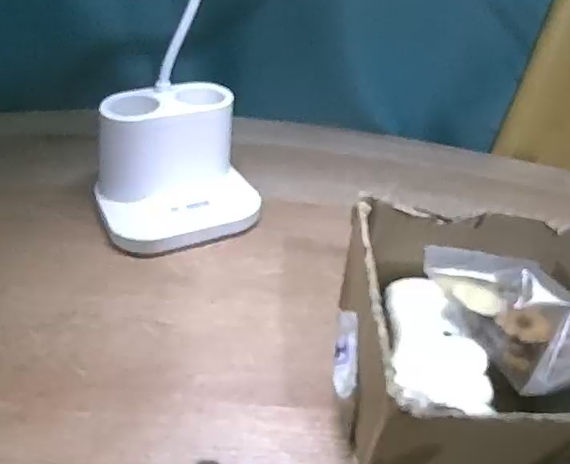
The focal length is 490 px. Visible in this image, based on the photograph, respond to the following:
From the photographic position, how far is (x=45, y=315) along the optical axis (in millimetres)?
241

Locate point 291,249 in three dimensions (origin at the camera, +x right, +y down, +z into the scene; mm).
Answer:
(4, 11, 308)

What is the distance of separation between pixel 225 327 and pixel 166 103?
6.05 inches

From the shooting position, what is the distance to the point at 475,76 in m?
0.452

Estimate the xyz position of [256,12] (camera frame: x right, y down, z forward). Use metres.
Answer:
(-0.033, -0.204, 0.425)

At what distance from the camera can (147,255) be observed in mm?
290

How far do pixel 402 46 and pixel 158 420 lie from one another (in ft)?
1.276

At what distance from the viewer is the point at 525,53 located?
1.407 feet

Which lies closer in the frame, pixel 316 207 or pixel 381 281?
pixel 381 281

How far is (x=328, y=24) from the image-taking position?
42.9cm

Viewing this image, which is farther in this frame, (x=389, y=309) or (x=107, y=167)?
(x=107, y=167)

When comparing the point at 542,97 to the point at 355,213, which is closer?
the point at 355,213

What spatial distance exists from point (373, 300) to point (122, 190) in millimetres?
204

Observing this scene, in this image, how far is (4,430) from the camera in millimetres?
181

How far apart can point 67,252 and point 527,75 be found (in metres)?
0.438

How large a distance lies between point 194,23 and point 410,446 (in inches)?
16.39

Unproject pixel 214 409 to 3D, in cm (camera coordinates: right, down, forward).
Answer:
(-3.2, 7.5, 20.2)

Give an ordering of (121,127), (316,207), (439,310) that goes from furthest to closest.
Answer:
(316,207), (121,127), (439,310)

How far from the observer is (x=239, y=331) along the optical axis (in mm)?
244

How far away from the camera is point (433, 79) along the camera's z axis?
1.506 ft

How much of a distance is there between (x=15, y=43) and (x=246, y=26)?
0.241m

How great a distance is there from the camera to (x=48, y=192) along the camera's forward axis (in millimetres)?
345

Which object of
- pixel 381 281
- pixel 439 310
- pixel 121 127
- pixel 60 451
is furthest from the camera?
pixel 121 127
